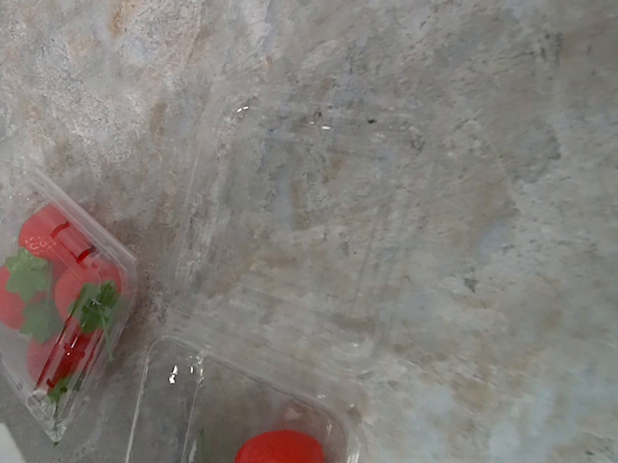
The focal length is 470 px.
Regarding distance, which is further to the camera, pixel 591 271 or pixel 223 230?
pixel 223 230

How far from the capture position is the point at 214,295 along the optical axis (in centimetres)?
24.0

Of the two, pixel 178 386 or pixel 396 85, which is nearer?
pixel 396 85

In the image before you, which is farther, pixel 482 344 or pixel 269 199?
pixel 269 199

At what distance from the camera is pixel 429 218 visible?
210 millimetres

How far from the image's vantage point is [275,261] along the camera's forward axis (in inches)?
9.03

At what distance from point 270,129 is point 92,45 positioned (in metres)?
0.128

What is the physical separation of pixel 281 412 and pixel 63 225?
0.466 feet

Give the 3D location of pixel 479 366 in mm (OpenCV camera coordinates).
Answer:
(62, 49, 205)

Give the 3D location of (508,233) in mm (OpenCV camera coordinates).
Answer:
(71, 1, 202)

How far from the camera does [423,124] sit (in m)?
0.211

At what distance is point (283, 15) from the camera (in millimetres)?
228

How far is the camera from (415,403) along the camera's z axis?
0.694ft

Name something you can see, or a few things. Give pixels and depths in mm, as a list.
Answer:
- shut punnet (58, 295): 220 mm

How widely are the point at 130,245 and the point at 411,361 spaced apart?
6.06 inches

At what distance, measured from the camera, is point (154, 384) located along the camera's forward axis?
251mm

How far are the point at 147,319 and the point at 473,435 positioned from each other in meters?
0.161

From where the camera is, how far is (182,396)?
24.5 centimetres
